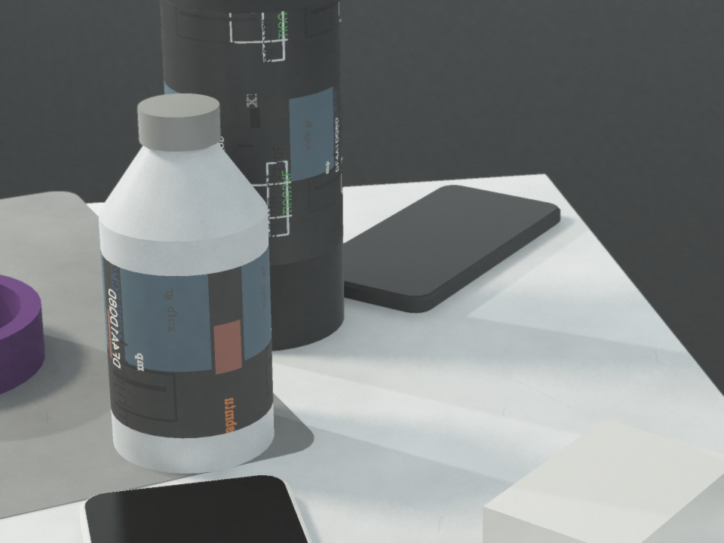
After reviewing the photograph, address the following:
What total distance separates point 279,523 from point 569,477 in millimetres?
107

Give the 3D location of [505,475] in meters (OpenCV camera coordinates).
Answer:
(0.054, 0.077, 0.704)

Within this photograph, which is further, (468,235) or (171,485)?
(468,235)

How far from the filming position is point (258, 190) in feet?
2.56

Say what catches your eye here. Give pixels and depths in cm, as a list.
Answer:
- phone (440,246): 90.2 cm

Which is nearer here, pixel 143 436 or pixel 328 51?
pixel 143 436

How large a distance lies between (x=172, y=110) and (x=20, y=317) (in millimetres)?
151

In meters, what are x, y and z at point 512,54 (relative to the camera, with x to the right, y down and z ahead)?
(0.299, -0.430, 3.700)

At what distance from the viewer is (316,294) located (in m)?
0.81

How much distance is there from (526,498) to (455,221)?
1.133 ft

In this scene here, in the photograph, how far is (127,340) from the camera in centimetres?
69.3

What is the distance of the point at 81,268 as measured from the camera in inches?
35.39

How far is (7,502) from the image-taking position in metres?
0.69

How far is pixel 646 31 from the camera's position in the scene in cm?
385.8

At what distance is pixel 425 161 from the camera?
309.7 centimetres

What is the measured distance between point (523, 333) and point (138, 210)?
0.718ft

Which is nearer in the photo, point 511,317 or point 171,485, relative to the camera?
point 171,485

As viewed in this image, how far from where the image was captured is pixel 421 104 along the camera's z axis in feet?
11.13
